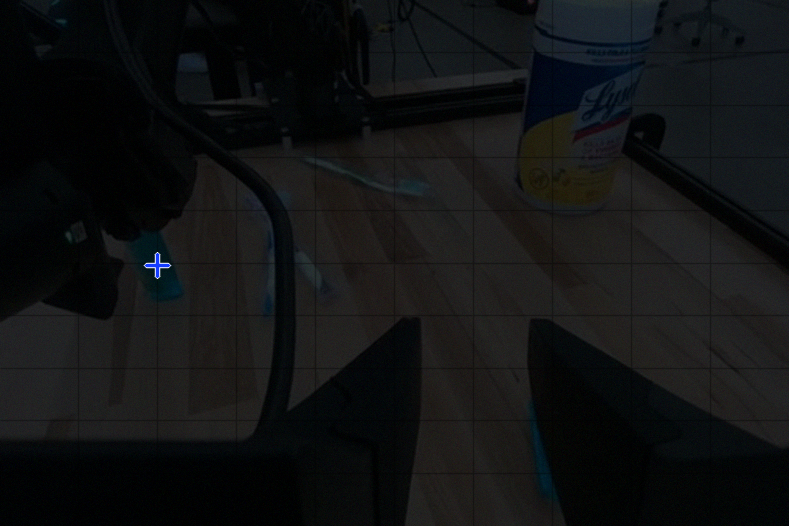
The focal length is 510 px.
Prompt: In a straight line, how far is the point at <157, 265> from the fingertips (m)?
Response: 0.384

